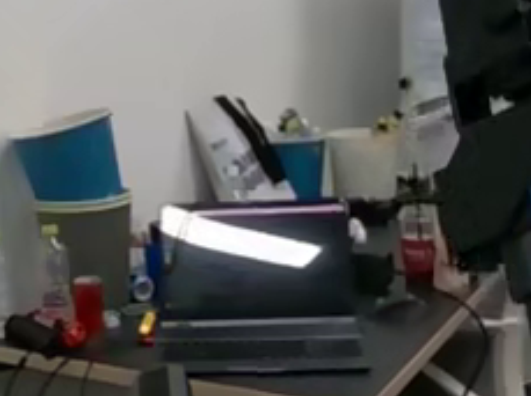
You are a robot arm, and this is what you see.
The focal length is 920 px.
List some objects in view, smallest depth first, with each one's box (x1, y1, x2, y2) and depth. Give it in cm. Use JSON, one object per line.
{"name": "red can", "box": [72, 276, 104, 338], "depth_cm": 168.3}
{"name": "laptop", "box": [155, 201, 369, 375], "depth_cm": 168.8}
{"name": "blue bucket", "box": [12, 109, 125, 204], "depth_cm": 174.5}
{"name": "clear plastic bottle", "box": [39, 225, 72, 324], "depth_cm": 174.5}
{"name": "gray bucket", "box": [35, 192, 132, 308], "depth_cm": 178.1}
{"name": "white bucket", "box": [327, 127, 401, 201], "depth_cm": 255.3}
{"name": "blue bucket", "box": [274, 134, 325, 201], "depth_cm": 257.3}

